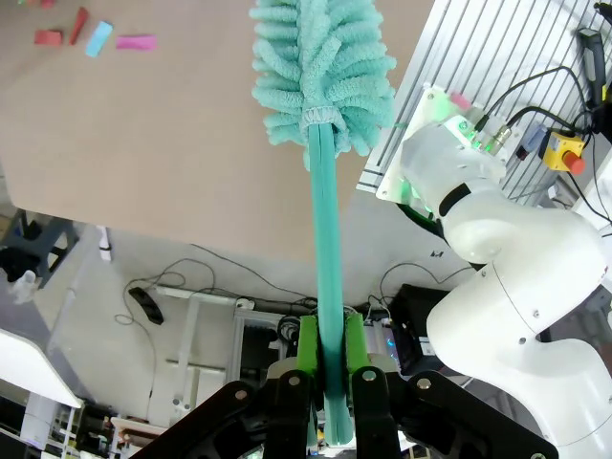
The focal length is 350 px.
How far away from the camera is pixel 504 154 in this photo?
0.59 metres

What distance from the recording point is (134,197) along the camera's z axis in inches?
19.16

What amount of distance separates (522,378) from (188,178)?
0.51 m

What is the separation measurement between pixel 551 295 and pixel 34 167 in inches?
28.90

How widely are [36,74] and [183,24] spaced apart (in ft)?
0.77

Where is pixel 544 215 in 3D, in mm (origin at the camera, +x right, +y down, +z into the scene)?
(272, -23, 339)

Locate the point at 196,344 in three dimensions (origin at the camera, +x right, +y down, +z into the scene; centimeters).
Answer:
(-82.9, 79.5, 235.9)

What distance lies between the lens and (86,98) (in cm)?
37.3

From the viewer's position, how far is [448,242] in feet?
1.54

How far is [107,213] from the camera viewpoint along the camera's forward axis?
1.651ft

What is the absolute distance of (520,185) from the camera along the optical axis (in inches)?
26.49

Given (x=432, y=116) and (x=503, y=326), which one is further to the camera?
(x=432, y=116)

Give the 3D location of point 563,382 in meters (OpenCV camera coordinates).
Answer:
(0.291, 0.168, 0.297)

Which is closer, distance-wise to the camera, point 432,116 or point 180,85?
point 180,85

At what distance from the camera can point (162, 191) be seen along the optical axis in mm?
485

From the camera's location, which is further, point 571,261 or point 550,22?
point 550,22

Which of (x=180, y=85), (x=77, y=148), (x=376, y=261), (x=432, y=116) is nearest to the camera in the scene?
(x=180, y=85)

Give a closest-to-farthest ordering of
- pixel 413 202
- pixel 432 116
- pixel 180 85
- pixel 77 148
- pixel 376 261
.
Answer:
pixel 180 85 < pixel 77 148 < pixel 432 116 < pixel 413 202 < pixel 376 261

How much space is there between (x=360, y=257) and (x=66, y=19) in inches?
65.35

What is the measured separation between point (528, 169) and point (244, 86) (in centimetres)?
60.7

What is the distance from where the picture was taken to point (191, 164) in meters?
0.46

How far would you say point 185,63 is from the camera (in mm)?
364

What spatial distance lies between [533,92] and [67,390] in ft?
5.76
